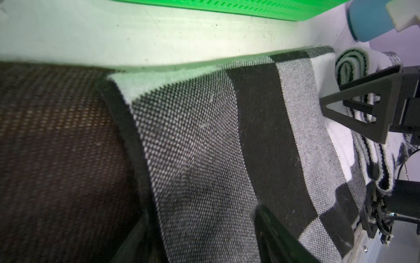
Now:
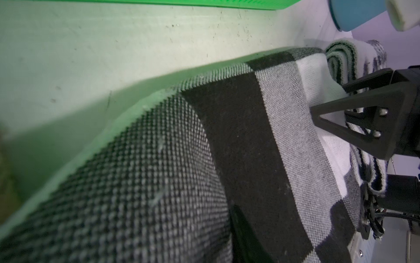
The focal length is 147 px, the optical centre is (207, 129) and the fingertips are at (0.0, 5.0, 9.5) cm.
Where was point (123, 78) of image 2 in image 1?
[183, 58]
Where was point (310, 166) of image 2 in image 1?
[318, 148]
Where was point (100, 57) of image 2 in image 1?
[170, 42]
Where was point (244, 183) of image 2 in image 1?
[263, 147]
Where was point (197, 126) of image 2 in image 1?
[232, 94]
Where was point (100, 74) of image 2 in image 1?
[169, 54]
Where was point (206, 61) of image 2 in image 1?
[238, 53]
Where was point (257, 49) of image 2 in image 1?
[278, 48]
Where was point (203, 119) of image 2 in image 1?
[237, 91]
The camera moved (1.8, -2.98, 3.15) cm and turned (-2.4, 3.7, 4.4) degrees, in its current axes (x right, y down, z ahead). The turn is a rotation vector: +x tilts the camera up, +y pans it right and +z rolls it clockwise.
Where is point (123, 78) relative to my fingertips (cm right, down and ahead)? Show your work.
Match in image 1: (183, 58)
Lens distortion: small
Corrected for the turn = (183, 58) rotated by (2.4, -3.7, -4.4) degrees = (167, 52)
Disparity in x = 167 - 123 = 44 px
Pixels from centre = 167 - 207 = -40 px
Depth = (focal length * move right - pixels from centre * move ahead) / disparity = (147 * 1.8 - (-40) * 3.15) / 44 = (264.6 - (-126)) / 44 = 390.6 / 44 = 8.9 cm
Right of the camera ~ -5.1 cm
Down from the camera ~ -2.9 cm
Offset = (right, down, depth) - fingertips = (-5.1, -2.9, 8.9) - (0.0, 5.0, 9.5) = (-5.1, -7.9, -0.6) cm
Would closing now pinch that exact spot? no
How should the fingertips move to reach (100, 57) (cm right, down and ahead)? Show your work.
Match in image 1: (170, 42)
Lens distortion: small
Corrected for the turn = (170, 42) rotated by (2.4, -3.7, -4.4) degrees = (151, 35)
Disparity in x = 151 - 100 = 51 px
Pixels from centre = 151 - 207 = -56 px
Depth = (focal length * move right - pixels from centre * move ahead) / disparity = (147 * 1.8 - (-56) * 3.15) / 51 = (264.6 - (-176.4)) / 51 = 441 / 51 = 8.6 cm
Right of the camera ~ -6.3 cm
Down from the camera ~ -4.0 cm
Offset = (right, down, depth) - fingertips = (-6.3, -4.0, 8.6) - (0.0, 5.0, 9.5) = (-6.3, -9.0, -0.9) cm
Would closing now pinch that exact spot? no
